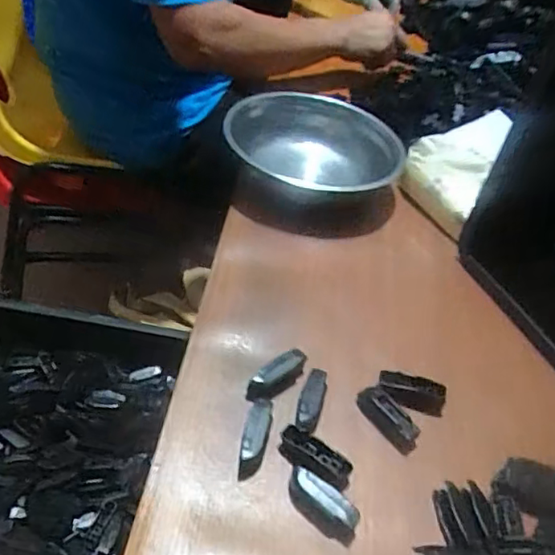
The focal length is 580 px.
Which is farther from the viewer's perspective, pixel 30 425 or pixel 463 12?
pixel 463 12

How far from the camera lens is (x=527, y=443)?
0.46m

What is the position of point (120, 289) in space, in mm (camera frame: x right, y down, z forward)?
(-317, 25, 1181)

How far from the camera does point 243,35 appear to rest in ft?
2.85

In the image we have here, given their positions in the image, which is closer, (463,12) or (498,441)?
(498,441)

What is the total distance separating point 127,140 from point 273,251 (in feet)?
1.93

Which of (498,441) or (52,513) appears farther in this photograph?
(52,513)

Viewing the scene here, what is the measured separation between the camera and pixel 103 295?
1195 millimetres

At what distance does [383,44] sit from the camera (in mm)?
984

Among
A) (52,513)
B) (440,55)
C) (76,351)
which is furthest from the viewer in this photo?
(440,55)

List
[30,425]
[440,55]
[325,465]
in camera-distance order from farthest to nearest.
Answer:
[440,55]
[30,425]
[325,465]

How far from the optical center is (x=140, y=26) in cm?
83.3

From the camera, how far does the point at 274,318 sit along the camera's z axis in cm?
52.3

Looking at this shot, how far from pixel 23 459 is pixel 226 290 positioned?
0.44 m

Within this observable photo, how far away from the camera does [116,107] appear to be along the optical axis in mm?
1001

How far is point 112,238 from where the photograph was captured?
1.12m

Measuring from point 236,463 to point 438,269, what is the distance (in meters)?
0.35

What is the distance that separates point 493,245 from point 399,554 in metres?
0.36

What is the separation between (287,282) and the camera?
1.846 feet

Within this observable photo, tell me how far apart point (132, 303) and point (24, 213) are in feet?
0.88

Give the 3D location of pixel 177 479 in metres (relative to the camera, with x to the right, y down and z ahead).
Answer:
(-0.069, 0.140, 0.401)

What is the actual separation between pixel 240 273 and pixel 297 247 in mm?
77

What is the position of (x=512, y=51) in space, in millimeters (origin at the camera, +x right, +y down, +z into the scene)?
(460, -444, 1144)
